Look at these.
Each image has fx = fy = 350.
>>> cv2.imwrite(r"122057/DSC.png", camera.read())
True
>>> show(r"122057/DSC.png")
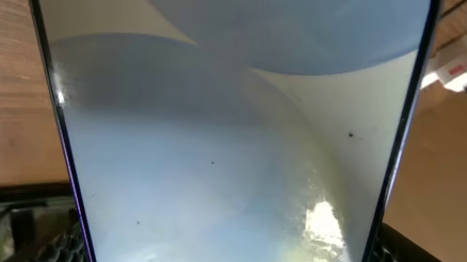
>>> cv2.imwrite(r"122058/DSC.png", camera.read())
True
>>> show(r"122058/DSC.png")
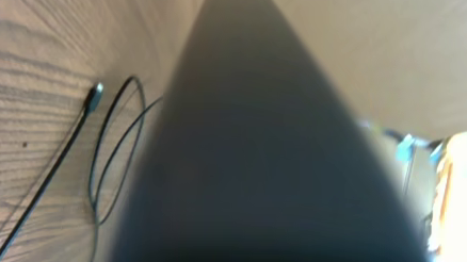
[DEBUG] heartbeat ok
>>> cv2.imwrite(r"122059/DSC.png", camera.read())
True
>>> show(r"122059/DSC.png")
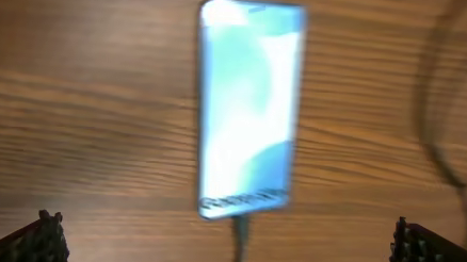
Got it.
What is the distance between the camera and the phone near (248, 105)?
249 mm.
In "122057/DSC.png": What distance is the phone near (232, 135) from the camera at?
75 mm.
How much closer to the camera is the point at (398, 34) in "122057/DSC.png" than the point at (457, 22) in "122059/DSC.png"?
264 mm.
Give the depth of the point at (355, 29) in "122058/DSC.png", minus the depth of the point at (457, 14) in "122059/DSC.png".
291 mm.
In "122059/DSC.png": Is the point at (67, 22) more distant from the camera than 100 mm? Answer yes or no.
Yes.
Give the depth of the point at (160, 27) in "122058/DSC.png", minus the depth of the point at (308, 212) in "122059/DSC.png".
182 mm.
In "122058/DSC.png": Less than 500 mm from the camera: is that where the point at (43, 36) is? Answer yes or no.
Yes.
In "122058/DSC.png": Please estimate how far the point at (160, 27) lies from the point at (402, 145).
960 mm.
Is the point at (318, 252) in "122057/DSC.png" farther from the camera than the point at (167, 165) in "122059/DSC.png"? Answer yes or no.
No.
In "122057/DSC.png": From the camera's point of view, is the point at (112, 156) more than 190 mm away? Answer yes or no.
No.
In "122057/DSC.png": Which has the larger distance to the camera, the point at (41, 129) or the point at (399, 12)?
The point at (41, 129).
